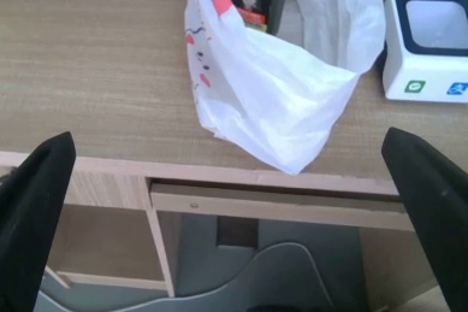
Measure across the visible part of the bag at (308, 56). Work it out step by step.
Real size ≈ 17.9 cm
Edges: (188, 56), (377, 56)
Size in the image = 377 - 188 = 189 px
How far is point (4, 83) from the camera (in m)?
0.430
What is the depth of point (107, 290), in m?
0.965
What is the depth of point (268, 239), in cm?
101.9
